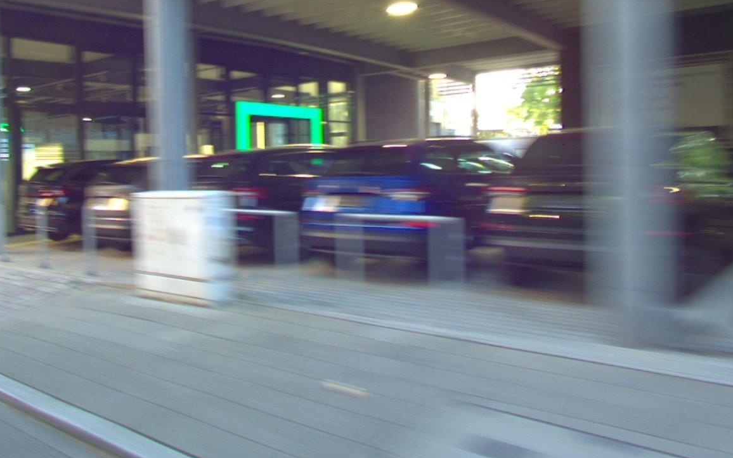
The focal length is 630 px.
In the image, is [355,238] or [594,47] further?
[594,47]

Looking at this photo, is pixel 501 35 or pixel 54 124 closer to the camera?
pixel 501 35

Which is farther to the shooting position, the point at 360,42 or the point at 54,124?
the point at 54,124

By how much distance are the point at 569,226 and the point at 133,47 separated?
13.5m

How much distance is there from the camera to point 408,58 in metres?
22.6

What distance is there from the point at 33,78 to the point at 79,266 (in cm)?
1549

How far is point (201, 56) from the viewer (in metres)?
17.9

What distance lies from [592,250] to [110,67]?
2108 centimetres

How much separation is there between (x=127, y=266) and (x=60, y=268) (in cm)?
98

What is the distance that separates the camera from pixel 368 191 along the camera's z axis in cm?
706

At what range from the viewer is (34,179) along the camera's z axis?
446 inches

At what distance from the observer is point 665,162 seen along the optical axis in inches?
185

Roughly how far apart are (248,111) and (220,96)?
34.5 feet

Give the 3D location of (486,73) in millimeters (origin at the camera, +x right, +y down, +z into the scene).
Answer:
(4955, -6353, 27142)

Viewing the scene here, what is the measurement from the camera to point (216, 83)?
27831mm

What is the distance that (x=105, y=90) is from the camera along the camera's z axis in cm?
2876

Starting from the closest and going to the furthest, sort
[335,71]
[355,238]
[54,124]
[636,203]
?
[636,203] < [355,238] < [335,71] < [54,124]

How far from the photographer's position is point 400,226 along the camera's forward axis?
6.91m

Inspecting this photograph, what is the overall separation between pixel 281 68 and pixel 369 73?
4170 millimetres

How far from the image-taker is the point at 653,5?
4547 mm

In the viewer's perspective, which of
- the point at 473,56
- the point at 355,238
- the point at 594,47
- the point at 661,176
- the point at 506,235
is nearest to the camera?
the point at 661,176

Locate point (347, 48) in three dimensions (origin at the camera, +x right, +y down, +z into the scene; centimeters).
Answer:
(-58, -549, 1962)

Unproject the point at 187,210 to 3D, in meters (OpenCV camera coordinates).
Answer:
(-1.79, -0.17, 6.16)
